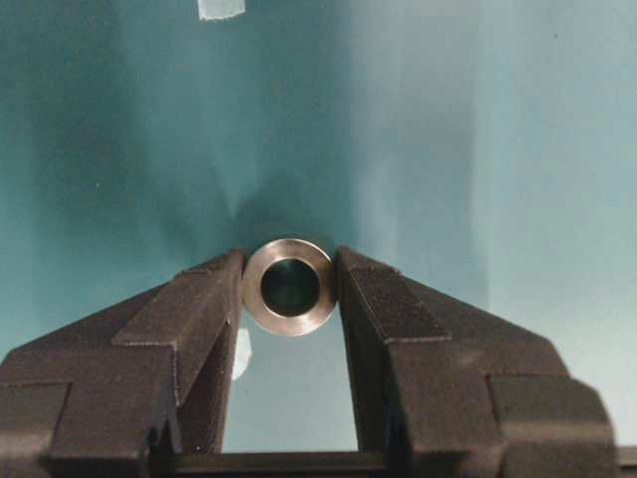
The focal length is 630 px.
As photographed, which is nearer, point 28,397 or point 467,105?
point 28,397

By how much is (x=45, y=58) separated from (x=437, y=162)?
0.276ft

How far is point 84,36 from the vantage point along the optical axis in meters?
0.128

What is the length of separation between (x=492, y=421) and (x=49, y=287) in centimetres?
10.2

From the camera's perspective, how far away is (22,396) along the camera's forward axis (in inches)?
2.89

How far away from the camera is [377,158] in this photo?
0.442 ft

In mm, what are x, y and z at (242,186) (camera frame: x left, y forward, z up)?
(14, 135, 10)

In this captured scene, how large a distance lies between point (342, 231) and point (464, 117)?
0.035 m

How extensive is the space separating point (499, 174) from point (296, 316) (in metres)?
0.058

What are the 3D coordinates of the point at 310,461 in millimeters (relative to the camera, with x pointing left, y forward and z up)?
(0, 74, -26)

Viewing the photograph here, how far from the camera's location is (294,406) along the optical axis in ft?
0.475

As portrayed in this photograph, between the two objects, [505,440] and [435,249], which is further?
[435,249]

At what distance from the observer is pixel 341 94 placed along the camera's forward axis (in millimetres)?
132

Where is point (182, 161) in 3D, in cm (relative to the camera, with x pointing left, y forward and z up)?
(2.6, 13.3, 1.5)

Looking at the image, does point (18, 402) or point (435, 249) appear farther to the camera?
point (435, 249)

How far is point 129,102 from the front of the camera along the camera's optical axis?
5.15 inches

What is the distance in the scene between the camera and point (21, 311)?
5.40 inches

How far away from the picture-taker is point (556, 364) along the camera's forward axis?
79mm

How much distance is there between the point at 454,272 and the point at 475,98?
0.124 feet

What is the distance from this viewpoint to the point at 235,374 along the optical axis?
14.3cm

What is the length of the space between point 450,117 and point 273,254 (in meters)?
0.052
